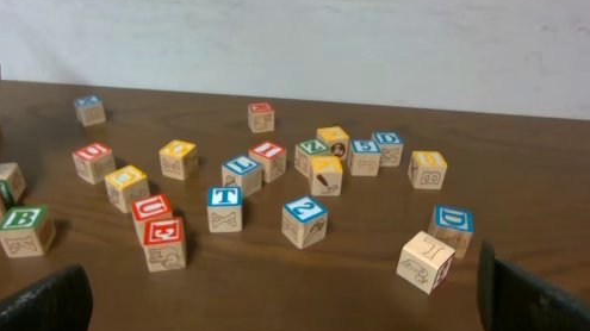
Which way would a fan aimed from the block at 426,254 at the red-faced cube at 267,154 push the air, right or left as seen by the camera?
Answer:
left
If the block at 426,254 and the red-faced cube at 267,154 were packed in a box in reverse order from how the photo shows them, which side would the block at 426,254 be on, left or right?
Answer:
left
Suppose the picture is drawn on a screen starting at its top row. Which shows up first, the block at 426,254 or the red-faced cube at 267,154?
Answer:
the red-faced cube
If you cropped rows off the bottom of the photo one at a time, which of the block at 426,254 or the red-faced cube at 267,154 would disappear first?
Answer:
the block
